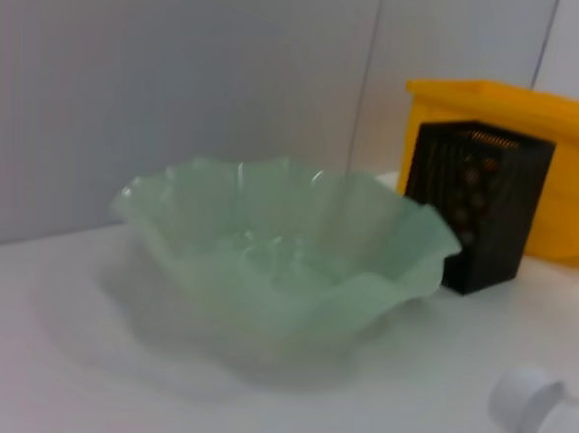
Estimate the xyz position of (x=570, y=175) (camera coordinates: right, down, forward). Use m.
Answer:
(0.230, -0.033, 0.495)

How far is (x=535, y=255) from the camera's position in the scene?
0.531 m

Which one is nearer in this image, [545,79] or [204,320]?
[204,320]

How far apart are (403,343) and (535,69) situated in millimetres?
667

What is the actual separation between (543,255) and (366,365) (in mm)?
262

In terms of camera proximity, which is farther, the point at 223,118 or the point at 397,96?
the point at 397,96

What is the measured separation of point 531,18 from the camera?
2.699 ft

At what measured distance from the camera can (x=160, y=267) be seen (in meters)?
0.421

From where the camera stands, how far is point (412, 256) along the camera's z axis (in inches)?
16.19

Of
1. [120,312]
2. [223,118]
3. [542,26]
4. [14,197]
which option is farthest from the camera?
[542,26]

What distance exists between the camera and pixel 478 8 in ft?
2.374

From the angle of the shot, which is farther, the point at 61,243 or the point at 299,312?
the point at 61,243

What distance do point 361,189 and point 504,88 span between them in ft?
0.936

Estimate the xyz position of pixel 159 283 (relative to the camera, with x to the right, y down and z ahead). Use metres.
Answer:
(-0.087, 0.045, 0.400)

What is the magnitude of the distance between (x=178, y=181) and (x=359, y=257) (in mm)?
147

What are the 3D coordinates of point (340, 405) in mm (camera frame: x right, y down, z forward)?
(26, 97, 308)

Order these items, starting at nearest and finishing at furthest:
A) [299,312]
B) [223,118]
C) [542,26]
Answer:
[299,312] → [223,118] → [542,26]

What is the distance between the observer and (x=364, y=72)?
624 millimetres

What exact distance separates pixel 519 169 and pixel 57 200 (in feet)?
1.089

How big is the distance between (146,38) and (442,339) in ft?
0.974

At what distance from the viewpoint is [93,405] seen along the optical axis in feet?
0.938

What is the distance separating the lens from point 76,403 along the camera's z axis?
286 mm

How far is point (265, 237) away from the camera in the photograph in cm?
47.4
